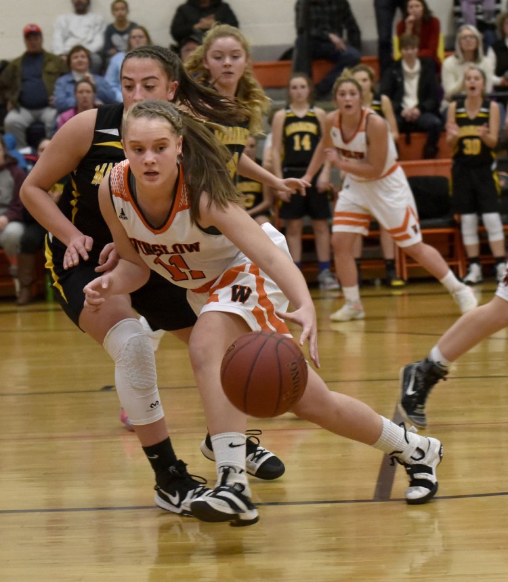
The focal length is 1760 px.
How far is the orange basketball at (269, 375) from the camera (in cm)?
509.2
